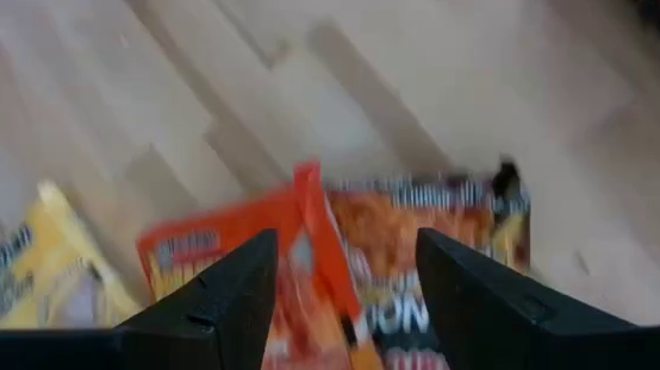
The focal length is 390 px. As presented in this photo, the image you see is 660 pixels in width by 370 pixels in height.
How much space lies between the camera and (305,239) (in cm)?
16.6

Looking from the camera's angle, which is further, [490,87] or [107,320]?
[107,320]

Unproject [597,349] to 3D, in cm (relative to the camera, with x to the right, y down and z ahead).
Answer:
(3.4, 2.1, 5.0)

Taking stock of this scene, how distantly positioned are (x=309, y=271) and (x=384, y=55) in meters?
0.120

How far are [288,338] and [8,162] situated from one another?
24.5 centimetres

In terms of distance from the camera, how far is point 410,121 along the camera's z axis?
209 mm

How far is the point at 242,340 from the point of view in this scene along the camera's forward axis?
2.77 inches

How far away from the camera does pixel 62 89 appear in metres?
0.250

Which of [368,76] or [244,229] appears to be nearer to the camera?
[244,229]

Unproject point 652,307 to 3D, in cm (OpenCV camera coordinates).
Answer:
(16.0, 6.1, 19.5)

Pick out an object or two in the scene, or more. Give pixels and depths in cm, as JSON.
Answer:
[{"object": "yellow packet", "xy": [37, 270], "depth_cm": 23.6}]

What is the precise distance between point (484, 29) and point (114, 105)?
0.729 ft

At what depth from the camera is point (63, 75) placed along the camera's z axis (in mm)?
249

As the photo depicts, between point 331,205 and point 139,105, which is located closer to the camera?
point 331,205

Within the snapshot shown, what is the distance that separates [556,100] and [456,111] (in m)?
0.047

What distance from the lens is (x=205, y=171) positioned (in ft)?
0.775

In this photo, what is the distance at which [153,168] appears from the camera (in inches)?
9.57

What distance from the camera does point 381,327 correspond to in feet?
0.574
